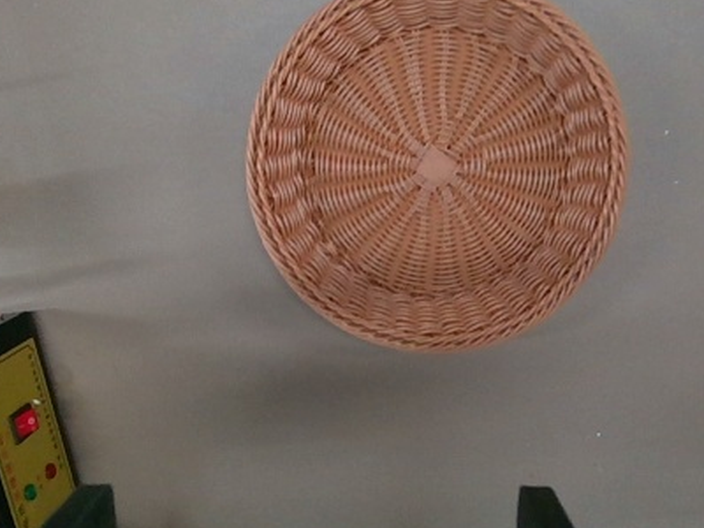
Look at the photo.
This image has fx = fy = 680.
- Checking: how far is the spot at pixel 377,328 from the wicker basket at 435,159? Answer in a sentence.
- The estimated distance from the wicker basket at 435,159 to the spot at pixel 377,328 is 14.7 cm.
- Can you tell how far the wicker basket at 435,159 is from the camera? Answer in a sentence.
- As far as I can tell, the wicker basket at 435,159 is 56.2 cm from the camera.
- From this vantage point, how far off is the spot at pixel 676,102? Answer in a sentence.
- Looking through the camera, the spot at pixel 676,102 is about 55.6 cm away.
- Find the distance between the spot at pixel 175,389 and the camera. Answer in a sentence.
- Looking through the camera, the spot at pixel 175,389 is about 63.4 cm away.
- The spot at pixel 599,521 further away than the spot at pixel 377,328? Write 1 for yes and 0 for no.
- 1
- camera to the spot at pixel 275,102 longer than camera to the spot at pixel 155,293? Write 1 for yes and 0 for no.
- 0
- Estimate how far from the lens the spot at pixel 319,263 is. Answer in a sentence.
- From the lens, the spot at pixel 319,263 is about 56.9 cm away.
